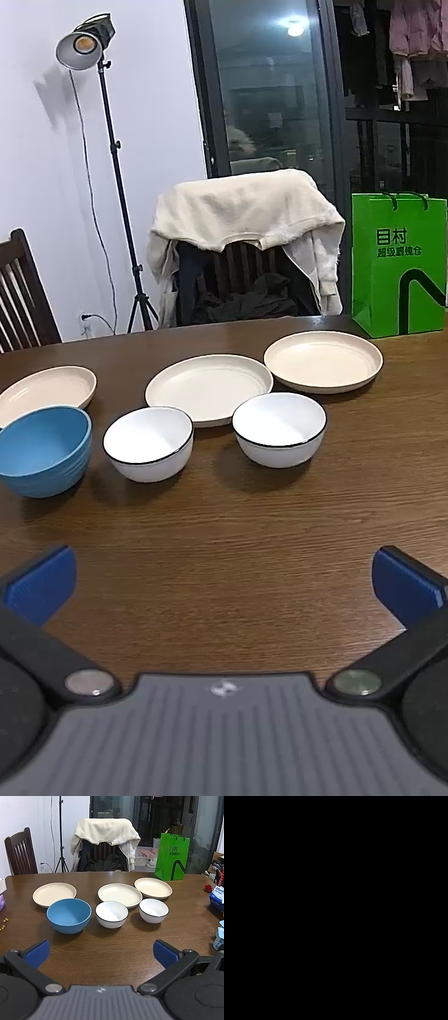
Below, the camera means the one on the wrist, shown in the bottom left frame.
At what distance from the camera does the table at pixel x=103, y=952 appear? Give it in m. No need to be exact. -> 0.49 m
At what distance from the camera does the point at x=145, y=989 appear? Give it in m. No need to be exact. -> 0.06 m
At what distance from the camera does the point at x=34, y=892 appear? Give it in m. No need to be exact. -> 0.67 m
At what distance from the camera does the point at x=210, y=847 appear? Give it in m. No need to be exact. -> 2.50 m
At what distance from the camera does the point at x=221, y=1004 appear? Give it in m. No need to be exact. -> 0.04 m
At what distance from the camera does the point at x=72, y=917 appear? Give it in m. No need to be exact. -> 0.59 m
